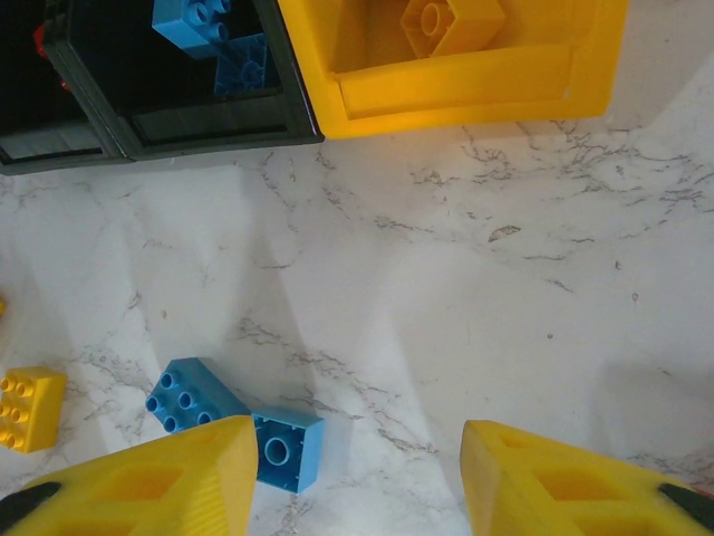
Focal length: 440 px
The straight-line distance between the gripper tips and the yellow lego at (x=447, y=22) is 187 mm.
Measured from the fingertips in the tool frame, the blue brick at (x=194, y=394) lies 86 mm left, 82 mm down and 110 mm forward.
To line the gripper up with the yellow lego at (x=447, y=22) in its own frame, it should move 39 mm right and 92 mm up.
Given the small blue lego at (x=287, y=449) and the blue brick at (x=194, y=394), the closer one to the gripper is the small blue lego.
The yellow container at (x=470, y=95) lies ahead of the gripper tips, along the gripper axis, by 123 mm.
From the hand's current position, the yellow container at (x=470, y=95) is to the right.
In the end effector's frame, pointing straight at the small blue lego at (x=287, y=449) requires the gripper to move down.
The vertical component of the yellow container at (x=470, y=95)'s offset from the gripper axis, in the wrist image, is 63 mm up.
